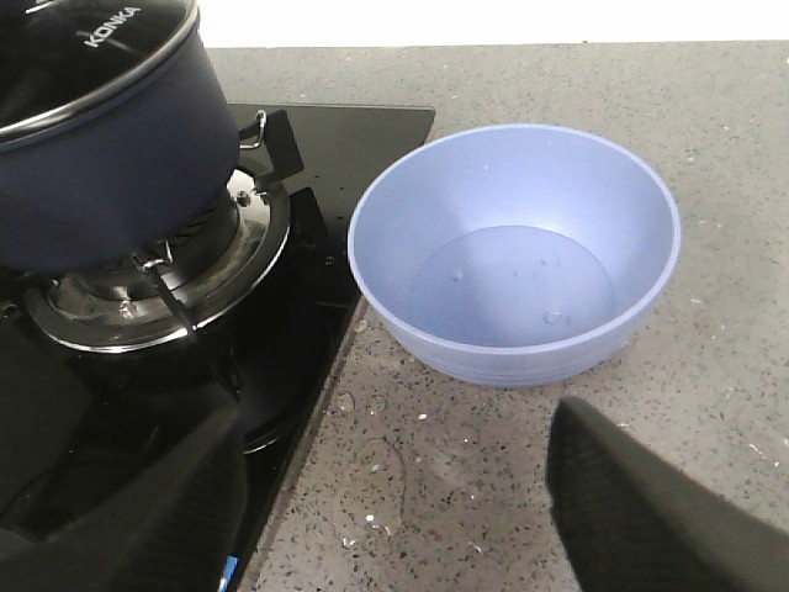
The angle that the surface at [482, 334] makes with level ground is 7 deg.
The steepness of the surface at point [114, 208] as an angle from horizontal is 88 deg.
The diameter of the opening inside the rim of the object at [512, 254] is 14.3 cm.
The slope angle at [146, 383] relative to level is 2 deg.
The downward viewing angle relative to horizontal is 49 deg.
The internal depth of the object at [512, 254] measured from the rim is 6.5 cm.
